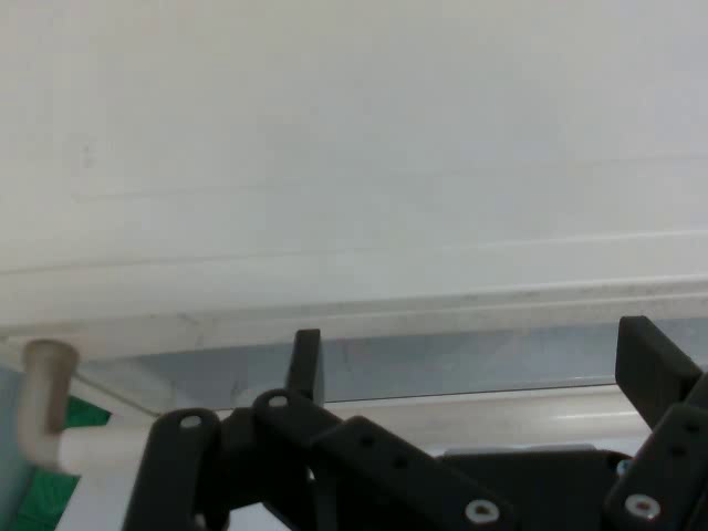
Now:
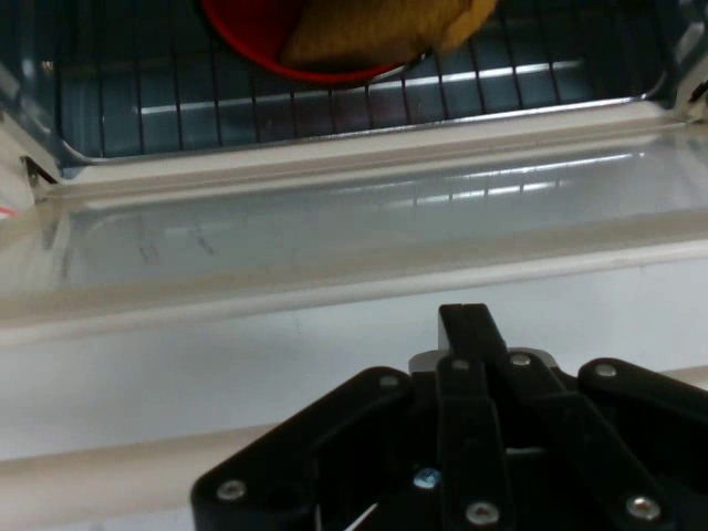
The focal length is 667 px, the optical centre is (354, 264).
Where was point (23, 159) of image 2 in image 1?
[156, 414]
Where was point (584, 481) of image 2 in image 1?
on the gripper
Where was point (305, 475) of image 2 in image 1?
on the gripper
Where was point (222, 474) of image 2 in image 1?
on the gripper
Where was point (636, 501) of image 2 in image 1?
on the gripper
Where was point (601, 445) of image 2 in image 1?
on the gripper
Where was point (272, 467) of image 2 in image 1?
on the gripper
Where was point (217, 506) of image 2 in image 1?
on the gripper
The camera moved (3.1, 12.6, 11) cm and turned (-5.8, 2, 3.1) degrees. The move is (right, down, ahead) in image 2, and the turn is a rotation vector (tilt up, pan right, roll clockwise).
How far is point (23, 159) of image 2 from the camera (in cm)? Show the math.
Same point in image 1: (156, 414)
Lens distortion: small
With the camera's turn undone = (156, 414) rotated by (5.8, -2, -3.1) degrees = (141, 357)
Disparity in y = 357 - 159 = 198 px
Pixels from centre = 357 - 264 = 93 px
Depth = (focal length · move down - pixels from centre · move ahead) / disparity = (667 · 12.6 - 93 · 11) / 198 = (8404.2 - 1023) / 198 = 7381.2 / 198 = 37.3 cm
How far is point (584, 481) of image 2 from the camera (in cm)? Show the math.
Same point in image 1: it moves with the camera, so can't triangulate
Depth by eye ≈ 10.0 cm
